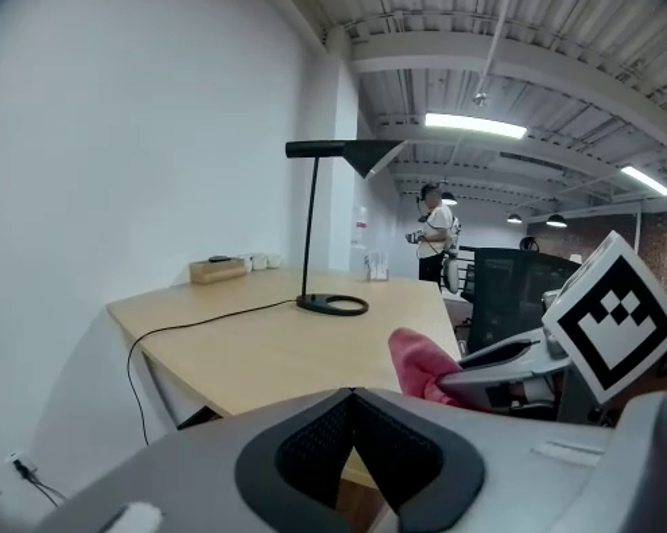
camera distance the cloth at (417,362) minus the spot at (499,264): -1.4 feet
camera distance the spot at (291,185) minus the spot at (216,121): 2.1 feet
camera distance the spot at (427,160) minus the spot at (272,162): 9.9 feet
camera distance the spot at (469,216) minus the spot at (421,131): 4.7 feet
